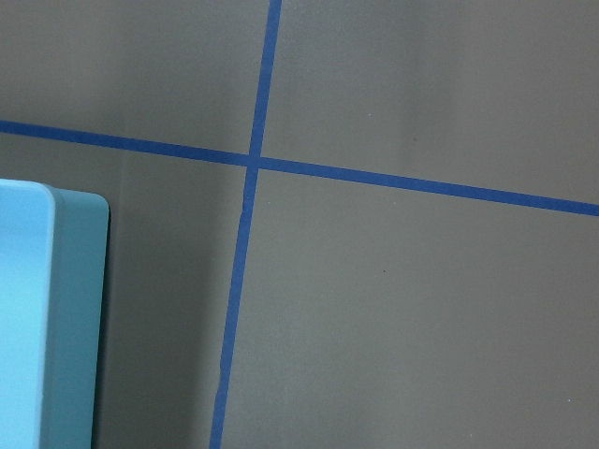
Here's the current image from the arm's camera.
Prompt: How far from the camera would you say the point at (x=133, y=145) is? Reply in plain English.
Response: The camera is separated from the point at (x=133, y=145) by 37.1 cm.

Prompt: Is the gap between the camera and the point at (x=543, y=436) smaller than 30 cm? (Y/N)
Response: N

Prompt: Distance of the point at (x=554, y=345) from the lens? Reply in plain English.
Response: From the lens, the point at (x=554, y=345) is about 39.3 cm away.

